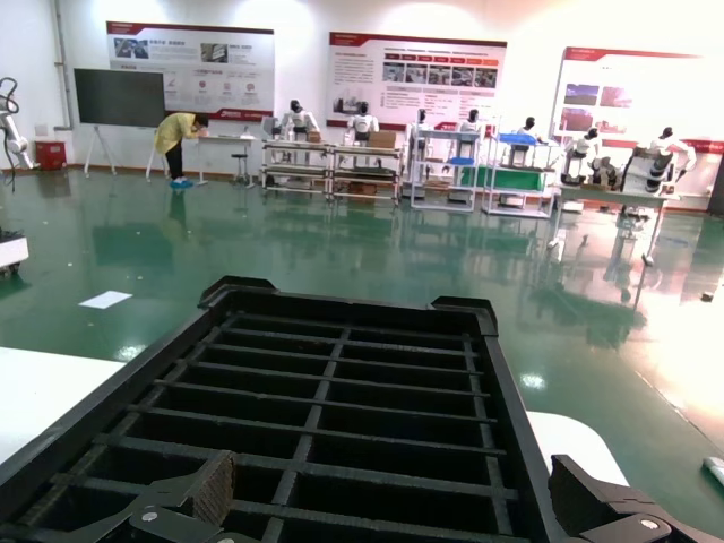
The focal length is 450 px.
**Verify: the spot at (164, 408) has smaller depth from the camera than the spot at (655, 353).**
Yes

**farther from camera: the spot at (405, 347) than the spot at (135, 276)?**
No

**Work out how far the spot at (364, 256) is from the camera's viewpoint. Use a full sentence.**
The image puts the spot at (364, 256) at a depth of 3.75 m.

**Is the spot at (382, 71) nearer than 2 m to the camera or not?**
No

